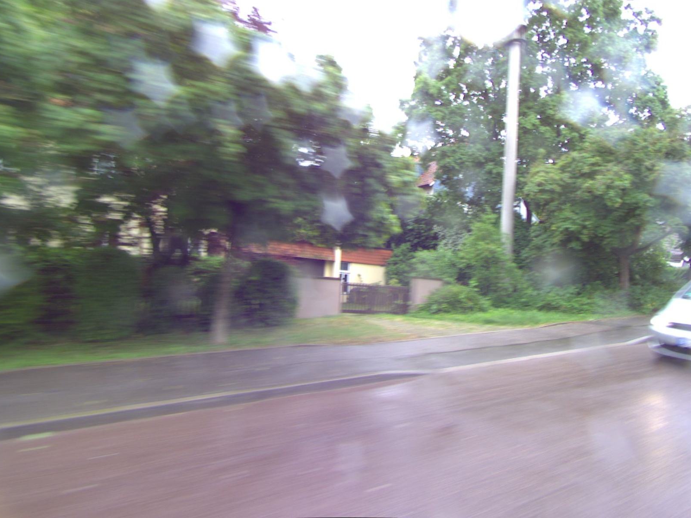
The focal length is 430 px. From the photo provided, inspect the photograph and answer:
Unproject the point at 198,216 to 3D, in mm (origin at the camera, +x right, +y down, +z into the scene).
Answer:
(-2582, -708, 7494)

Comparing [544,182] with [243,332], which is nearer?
[243,332]

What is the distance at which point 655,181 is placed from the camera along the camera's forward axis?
40.6 ft

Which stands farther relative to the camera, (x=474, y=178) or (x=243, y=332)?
(x=474, y=178)

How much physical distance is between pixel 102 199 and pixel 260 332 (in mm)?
3416

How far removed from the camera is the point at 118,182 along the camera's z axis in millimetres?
6813

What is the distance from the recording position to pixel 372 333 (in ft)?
27.5

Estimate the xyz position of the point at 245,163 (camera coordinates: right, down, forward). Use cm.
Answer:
(-157, -143, 669)

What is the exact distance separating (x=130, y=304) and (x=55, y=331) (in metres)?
1.79

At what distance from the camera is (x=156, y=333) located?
8546mm

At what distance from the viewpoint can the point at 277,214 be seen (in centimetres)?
772

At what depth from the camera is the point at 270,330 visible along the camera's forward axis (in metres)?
8.35

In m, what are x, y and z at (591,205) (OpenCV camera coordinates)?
(7.64, -1.59, 13.14)

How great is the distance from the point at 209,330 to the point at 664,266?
784 inches

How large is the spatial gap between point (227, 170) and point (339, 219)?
4.29 meters

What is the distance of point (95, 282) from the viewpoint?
7.98m

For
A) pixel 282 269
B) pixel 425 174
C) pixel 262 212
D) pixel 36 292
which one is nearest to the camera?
pixel 262 212

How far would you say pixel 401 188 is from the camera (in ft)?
24.5

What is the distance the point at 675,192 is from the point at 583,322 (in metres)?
4.54

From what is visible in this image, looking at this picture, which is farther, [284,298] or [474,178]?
[474,178]

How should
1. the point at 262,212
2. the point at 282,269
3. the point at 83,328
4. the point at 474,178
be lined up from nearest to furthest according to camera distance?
the point at 262,212
the point at 83,328
the point at 282,269
the point at 474,178

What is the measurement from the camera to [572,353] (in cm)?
715

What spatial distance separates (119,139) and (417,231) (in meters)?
22.3
